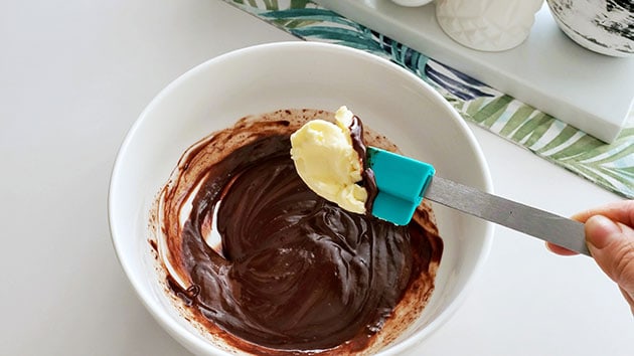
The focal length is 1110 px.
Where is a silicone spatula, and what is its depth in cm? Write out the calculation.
Location: (459, 197)
Edge pixels: (368, 165), (584, 237)
Span in the image = sqrt((584 - 368)^2 + (237 - 165)^2) = 228 px
Physical span ≈ 12.5 cm
Depth = focal length * physical span / span in the image = 1110 * 12.5 / 228 = 60.9 cm
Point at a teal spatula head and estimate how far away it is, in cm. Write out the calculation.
Location: (398, 184)
Edge pixels: (392, 153), (404, 224)
Span in the image = sqrt((404 - 392)^2 + (224 - 153)^2) = 72 px
Physical span ≈ 4.1 cm
Depth = focal length * physical span / span in the image = 1110 * 4.1 / 72 = 63.2 cm
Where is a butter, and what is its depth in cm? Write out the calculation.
Location: (330, 161)
Edge pixels: (312, 120), (351, 211)
Span in the image = sqrt((351 - 312)^2 + (211 - 120)^2) = 99 px
Physical span ≈ 5.7 cm
Depth = focal length * physical span / span in the image = 1110 * 5.7 / 99 = 63.9 cm
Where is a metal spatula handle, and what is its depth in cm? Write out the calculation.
Location: (509, 214)
Edge pixels: (429, 186), (584, 240)
Span in the image = sqrt((584 - 429)^2 + (240 - 186)^2) = 164 px
Physical span ≈ 8.8 cm
Depth = focal length * physical span / span in the image = 1110 * 8.8 / 164 = 59.6 cm
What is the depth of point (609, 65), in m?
0.797
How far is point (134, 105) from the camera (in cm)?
77.6
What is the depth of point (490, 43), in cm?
79.1
